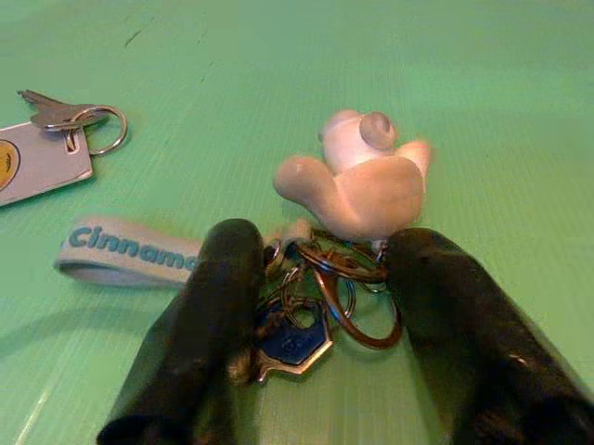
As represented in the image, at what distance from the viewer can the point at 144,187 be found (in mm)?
123

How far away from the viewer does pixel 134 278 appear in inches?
3.83

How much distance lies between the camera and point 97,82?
168 mm

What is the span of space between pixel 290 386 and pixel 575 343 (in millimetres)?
65

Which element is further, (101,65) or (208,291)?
(101,65)

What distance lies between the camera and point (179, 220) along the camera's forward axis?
11.2cm

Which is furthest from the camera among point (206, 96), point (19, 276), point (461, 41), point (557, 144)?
point (461, 41)

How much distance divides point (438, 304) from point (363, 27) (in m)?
0.17

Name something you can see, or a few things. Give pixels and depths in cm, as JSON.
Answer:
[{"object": "white figurine", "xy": [362, 181], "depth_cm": 9.2}, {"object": "pale blue strap", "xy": [122, 251], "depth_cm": 9.7}]

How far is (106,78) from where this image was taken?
0.17 m

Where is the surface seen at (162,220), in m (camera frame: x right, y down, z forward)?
(-0.040, 0.001, 0.112)

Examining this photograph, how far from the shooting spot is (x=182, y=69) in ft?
0.58

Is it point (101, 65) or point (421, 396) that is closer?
point (421, 396)

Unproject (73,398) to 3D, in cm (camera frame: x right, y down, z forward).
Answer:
(-4.8, 3.9, 8.1)

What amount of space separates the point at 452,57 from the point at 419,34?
27mm

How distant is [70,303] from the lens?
0.10m

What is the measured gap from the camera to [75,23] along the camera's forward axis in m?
0.22

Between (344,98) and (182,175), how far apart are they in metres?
0.07
